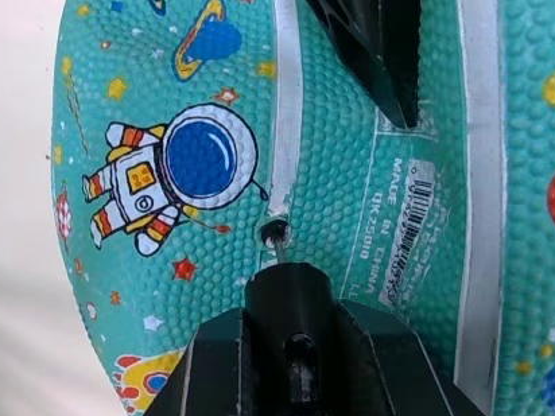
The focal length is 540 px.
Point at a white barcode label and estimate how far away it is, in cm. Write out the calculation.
Position in the image: (418, 202)
Opposite edges: (393, 304), (425, 162)
Span in the image = √((425 − 393)² + (304 − 162)²) = 146 px
True span ≈ 2.7 cm
Depth = focal length × true span / span in the image = 540 × 2.7 / 146 = 10.0 cm
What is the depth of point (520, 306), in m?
0.082
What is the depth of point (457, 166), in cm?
8.6
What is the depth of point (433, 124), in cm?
9.1
